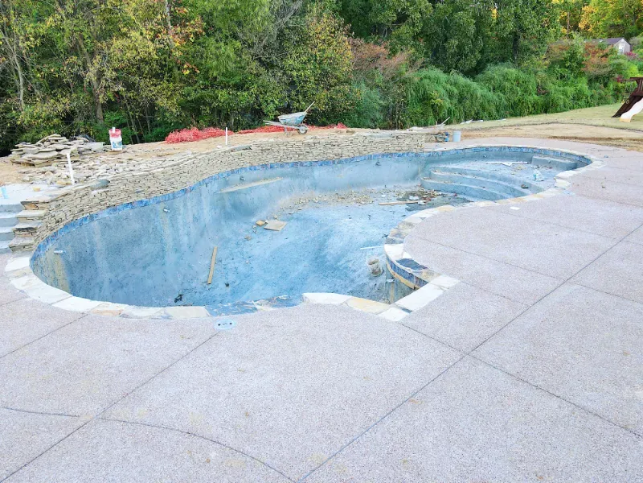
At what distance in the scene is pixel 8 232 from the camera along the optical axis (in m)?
6.38

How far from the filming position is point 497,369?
349cm

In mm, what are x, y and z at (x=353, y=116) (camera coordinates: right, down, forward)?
(1153, -4537, 17156)

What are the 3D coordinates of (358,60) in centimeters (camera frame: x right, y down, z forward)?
(141, -683, 1789)

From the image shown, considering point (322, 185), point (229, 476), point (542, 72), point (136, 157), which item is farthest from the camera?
point (542, 72)

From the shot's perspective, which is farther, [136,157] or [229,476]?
[136,157]

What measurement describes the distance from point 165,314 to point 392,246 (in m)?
2.78

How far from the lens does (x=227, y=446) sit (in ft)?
9.14

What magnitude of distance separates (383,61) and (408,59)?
207 centimetres

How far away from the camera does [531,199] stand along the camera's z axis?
759 centimetres

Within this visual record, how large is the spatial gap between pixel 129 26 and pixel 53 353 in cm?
1227

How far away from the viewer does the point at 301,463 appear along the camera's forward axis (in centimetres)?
266

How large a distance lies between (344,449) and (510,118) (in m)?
20.9

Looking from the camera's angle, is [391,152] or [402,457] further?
[391,152]

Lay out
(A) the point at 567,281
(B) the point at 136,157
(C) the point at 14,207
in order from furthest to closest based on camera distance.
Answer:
(B) the point at 136,157 > (C) the point at 14,207 > (A) the point at 567,281

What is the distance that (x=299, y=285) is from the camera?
8562 millimetres

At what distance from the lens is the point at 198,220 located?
10398mm

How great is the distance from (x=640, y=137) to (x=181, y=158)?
1294cm

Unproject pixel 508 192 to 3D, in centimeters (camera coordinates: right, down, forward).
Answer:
(426, -111, 1078)

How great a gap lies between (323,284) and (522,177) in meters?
5.70

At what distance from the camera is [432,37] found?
2164cm

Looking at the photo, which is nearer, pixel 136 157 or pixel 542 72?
pixel 136 157

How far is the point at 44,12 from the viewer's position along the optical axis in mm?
13539
